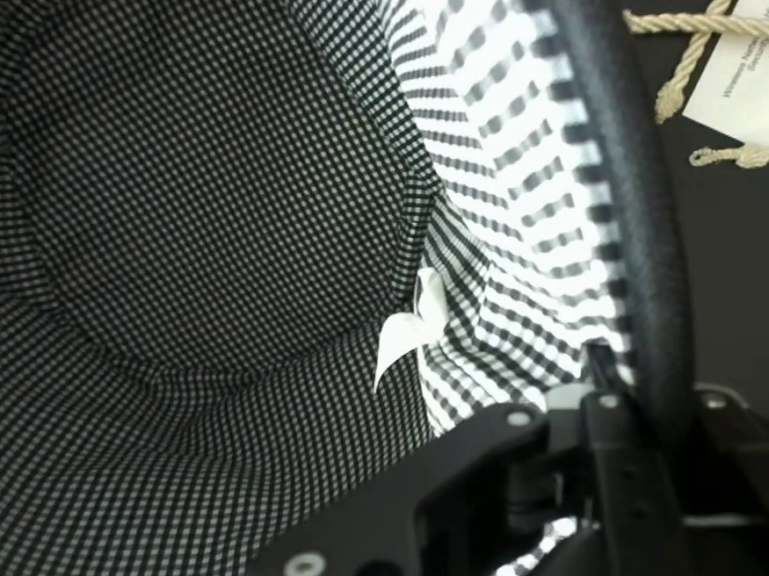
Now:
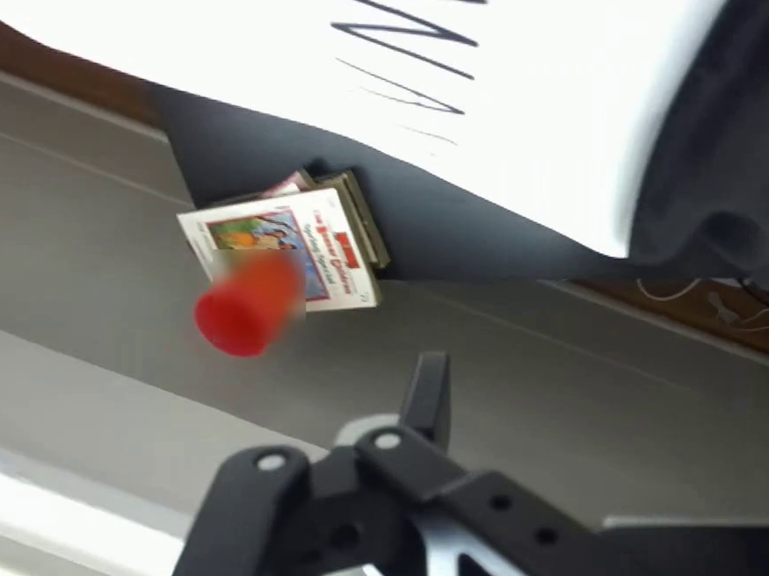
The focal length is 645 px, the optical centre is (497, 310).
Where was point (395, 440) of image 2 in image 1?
on the gripper
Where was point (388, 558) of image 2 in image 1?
on the gripper
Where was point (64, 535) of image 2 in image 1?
out of view
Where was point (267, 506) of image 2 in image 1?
on the gripper
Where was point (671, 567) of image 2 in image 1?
on the gripper
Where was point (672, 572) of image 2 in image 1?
on the gripper
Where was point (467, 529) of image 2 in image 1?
on the gripper
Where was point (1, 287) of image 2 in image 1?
out of view
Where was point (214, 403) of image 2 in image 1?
out of view
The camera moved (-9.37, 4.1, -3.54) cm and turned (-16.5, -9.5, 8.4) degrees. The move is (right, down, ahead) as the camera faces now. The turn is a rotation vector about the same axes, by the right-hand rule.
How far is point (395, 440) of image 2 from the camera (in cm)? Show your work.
Match in image 1: it moves with the camera, so can't triangulate
Depth by eye: about 11.6 cm
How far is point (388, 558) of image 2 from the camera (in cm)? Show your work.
Match in image 1: it moves with the camera, so can't triangulate
Depth by eye: about 11.6 cm
